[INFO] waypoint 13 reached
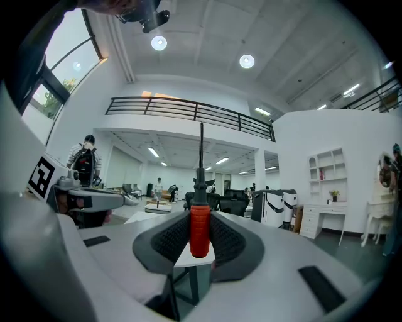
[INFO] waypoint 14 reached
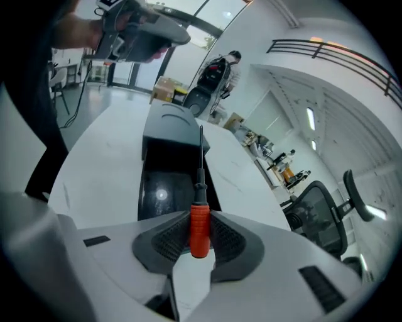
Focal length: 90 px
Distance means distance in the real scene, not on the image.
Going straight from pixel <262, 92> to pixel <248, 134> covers one hundred ninety-two centimetres.
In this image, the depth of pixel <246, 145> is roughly four hundred forty-six centimetres.
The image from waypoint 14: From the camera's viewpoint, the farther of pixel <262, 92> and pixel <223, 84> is pixel <262, 92>.
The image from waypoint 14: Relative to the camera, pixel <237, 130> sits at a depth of three hundred twenty-six centimetres.
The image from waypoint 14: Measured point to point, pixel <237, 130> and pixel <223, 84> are two hundred fifty-one centimetres apart.
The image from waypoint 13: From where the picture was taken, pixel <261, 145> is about two hundred seventy-eight centimetres away.
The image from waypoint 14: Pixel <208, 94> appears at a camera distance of one hundred seven centimetres.
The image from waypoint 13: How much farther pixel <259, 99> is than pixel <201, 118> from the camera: fifty-five centimetres.
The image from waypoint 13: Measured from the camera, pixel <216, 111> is two hundred eighty-four centimetres away.
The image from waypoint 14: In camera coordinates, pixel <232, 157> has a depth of forty-three centimetres.
